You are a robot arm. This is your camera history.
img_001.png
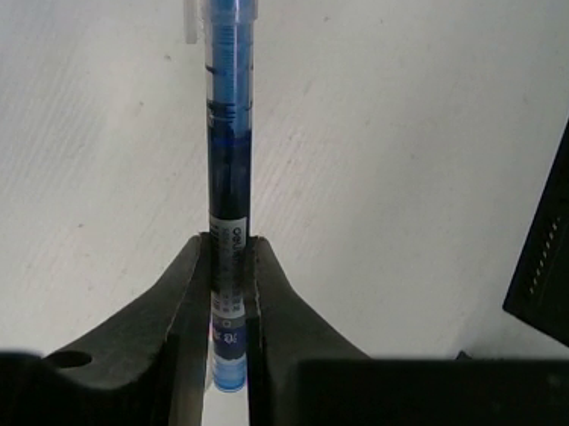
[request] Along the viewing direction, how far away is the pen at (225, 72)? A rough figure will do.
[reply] 5 inches
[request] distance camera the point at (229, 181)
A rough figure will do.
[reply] 5 inches
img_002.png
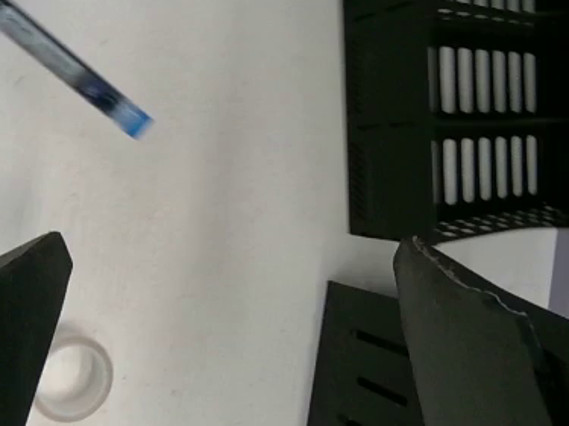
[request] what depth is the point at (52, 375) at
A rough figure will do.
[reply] 14 inches
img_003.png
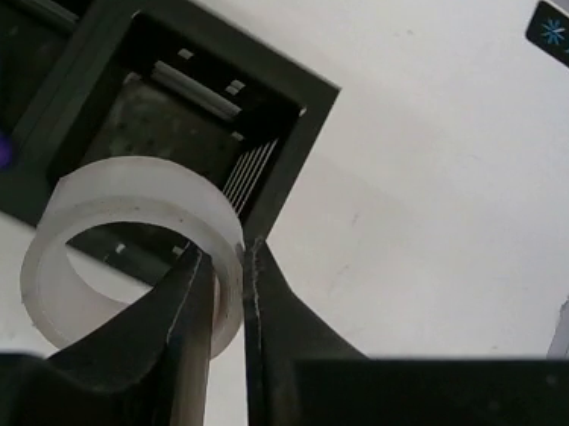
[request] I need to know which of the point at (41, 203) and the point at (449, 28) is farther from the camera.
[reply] the point at (449, 28)
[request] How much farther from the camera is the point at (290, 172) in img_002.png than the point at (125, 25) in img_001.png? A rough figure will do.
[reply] 7 inches
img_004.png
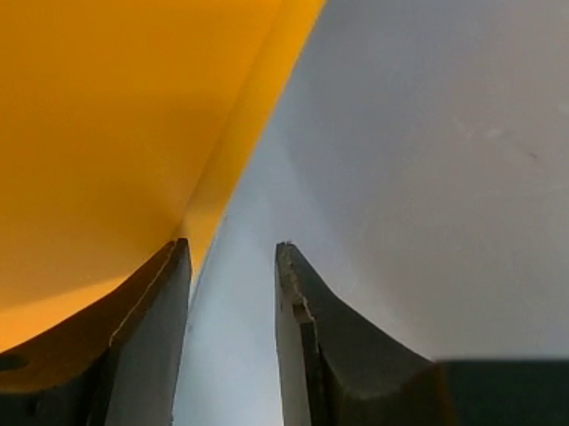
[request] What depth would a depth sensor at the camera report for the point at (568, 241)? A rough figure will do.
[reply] 4 inches
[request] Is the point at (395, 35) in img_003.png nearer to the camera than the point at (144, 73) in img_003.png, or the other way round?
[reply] the point at (144, 73) in img_003.png
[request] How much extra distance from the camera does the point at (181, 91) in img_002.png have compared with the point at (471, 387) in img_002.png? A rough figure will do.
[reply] 12 inches
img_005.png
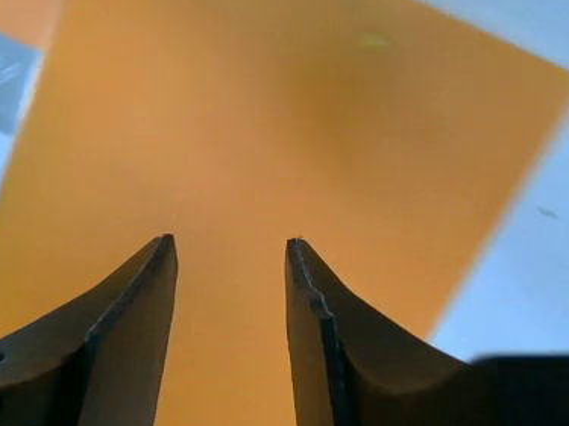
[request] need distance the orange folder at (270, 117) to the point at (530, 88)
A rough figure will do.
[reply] 4 inches
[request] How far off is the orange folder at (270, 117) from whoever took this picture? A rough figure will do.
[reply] 10 inches
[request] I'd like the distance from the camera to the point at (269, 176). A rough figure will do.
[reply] 11 inches
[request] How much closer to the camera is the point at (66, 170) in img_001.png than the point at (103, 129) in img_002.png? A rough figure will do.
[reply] 3 inches
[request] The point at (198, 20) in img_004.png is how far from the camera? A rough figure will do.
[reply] 5 inches
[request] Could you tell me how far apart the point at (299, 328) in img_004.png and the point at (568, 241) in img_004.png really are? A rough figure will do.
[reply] 2 inches
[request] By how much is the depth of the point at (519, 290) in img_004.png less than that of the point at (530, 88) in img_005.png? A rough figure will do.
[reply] 5 inches
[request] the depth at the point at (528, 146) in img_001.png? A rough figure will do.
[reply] 16 inches
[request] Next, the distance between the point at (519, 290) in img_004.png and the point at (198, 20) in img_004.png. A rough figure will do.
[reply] 3 inches
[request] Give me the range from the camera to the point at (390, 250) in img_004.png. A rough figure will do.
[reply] 6 inches
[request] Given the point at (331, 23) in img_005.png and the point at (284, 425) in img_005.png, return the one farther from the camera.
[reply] the point at (284, 425) in img_005.png
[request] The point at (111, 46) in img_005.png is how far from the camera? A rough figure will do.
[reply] 10 inches
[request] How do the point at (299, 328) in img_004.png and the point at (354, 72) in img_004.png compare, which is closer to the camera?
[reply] the point at (299, 328) in img_004.png
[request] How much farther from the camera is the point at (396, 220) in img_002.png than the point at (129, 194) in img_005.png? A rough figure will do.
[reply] 6 inches
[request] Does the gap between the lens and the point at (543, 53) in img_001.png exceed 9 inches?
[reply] yes
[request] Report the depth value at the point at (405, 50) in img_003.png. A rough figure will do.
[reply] 16 inches
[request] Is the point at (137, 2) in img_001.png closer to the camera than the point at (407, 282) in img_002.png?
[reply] no
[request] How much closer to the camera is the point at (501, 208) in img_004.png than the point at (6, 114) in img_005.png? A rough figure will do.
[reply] 6 inches
